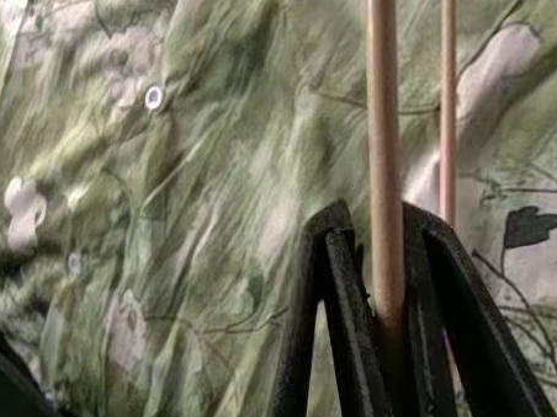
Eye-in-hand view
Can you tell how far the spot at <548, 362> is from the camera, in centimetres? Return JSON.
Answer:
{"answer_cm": 27.8}
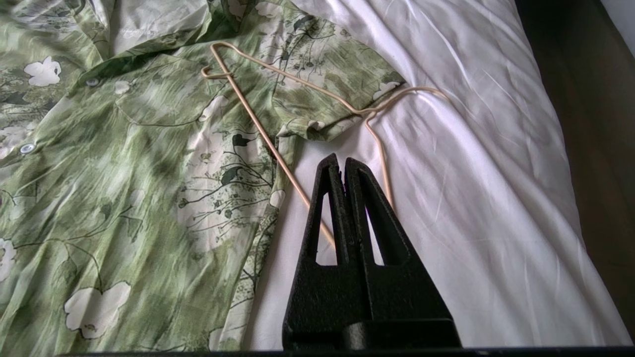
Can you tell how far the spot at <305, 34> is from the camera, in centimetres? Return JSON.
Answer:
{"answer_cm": 42.1}
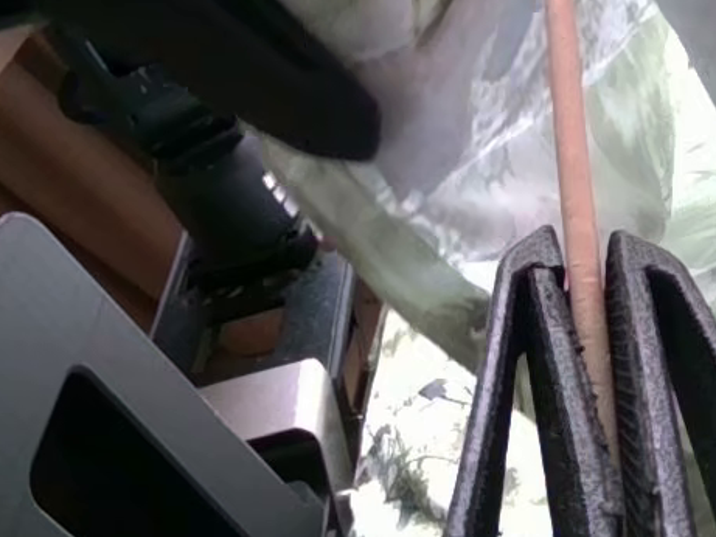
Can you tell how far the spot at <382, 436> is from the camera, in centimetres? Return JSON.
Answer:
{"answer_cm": 51.6}
